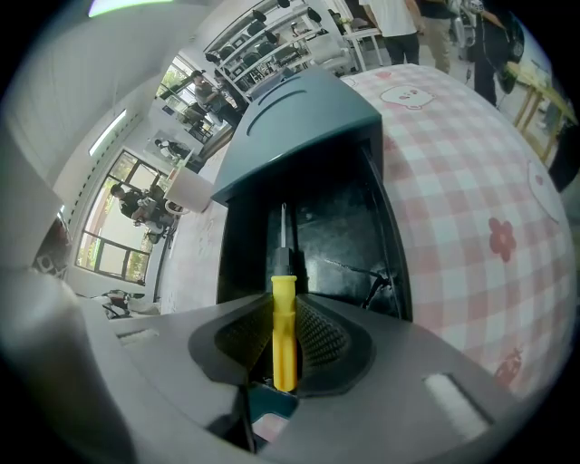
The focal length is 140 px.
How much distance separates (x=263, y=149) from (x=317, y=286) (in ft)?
0.382

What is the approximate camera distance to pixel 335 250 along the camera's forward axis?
0.330 ft

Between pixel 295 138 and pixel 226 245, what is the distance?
0.101 m

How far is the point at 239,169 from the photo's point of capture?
0.356 feet

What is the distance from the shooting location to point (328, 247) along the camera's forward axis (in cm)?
10.4

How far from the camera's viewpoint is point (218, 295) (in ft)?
0.340

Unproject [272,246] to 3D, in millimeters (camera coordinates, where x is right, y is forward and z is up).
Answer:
(-14, 136, -18)

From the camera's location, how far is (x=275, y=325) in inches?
3.74

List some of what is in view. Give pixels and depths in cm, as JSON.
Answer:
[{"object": "screwdriver", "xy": [283, 331], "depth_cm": 9.3}]

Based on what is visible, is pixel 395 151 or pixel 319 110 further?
pixel 395 151

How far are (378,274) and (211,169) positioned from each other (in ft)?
1.610

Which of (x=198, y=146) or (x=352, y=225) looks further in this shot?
(x=198, y=146)

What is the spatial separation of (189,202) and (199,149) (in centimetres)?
579.1

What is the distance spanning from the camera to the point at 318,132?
0.240 feet

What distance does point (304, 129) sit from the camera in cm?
8.3

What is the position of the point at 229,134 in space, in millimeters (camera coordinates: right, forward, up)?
(-1535, 3156, 2589)

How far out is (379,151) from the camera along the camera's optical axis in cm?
7.3

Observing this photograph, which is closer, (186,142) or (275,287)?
(275,287)
